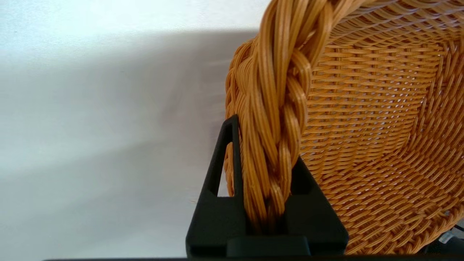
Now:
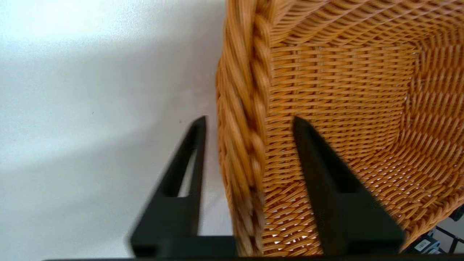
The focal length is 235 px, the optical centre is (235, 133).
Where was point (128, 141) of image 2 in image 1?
[157, 105]
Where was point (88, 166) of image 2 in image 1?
[122, 126]
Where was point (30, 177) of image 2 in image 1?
[73, 133]
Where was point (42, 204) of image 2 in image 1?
[82, 159]
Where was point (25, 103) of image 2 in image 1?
[72, 63]
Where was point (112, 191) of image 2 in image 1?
[142, 151]
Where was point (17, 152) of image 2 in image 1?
[63, 108]
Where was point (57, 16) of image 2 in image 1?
out of view
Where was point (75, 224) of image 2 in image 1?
[110, 181]
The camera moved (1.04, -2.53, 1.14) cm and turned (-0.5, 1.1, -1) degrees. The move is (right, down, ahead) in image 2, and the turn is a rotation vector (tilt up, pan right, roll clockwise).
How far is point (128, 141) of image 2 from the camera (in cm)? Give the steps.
In image 1: (157, 105)
Lens distortion: small
Without the rotation = (157, 105) rotated by (0.5, -1.1, 1) degrees = (152, 101)
Parallax in y = 101 − 141 = -40 px
Pixels from centre = 101 − 133 = -32 px
Depth = (focal length × move down − pixels from centre × move ahead) / parallax = (235 × (-2.53) − (-32) × 1.14) / (-40) = (-594.55 − (-36.48)) / (-40) = -558.07 / (-40) = 14.0 cm
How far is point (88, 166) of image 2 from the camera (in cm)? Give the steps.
In image 1: (122, 126)
Lens distortion: small
Without the rotation = (122, 126) rotated by (0.5, -1.1, 1) degrees = (117, 122)
Parallax in y = 122 − 166 = -44 px
Pixels from centre = 122 − 133 = -11 px
Depth = (focal length × move down − pixels from centre × move ahead) / parallax = (235 × (-2.53) − (-11) × 1.14) / (-44) = (-594.55 − (-12.54)) / (-44) = -582.01 / (-44) = 13.2 cm
